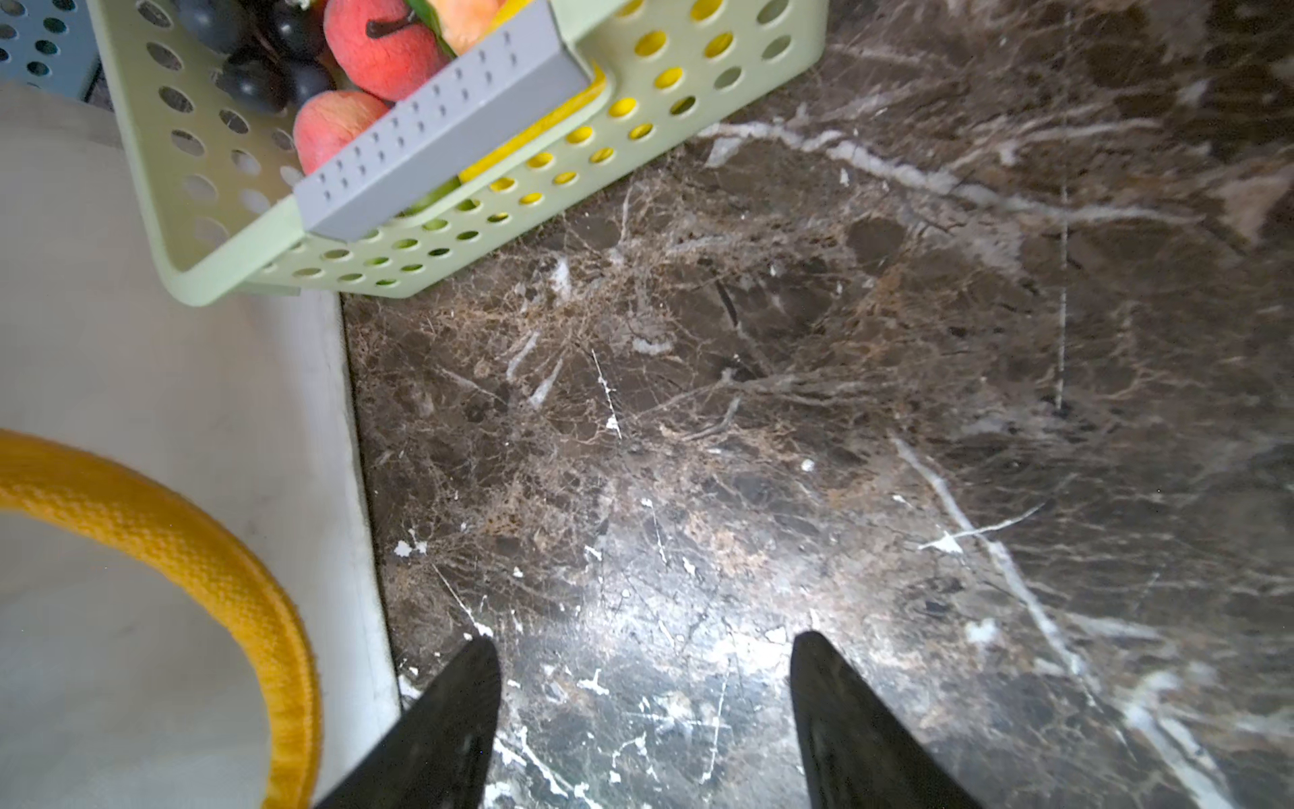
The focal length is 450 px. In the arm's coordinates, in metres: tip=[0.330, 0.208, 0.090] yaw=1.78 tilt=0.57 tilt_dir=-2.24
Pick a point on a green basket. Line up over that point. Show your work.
Green basket: at (689, 60)
Spot straight below the gripper: (721, 537)
Offset right in the image ≈ 0.001 m
Offset up in the image ≈ 0.133 m
Image right, in the arm's axes = (cos(yaw), sin(yaw)) = (cos(1.78), sin(1.78)) = (-0.208, 0.978)
Image up, in the arm's axes = (-sin(yaw), cos(yaw)) = (-0.978, -0.208)
Move = offset right × image right + offset up × image up = 0.001 × (-0.208, 0.978) + 0.133 × (-0.978, -0.208) = (-0.130, -0.027) m
Target = tip + move = (0.330, 0.208) + (-0.130, -0.027) = (0.200, 0.181) m
Length of the move = √((-0.130)² + (-0.027)²) = 0.133 m
Lined up already (within 0.02 m)? 0.133 ≥ 0.02, so no
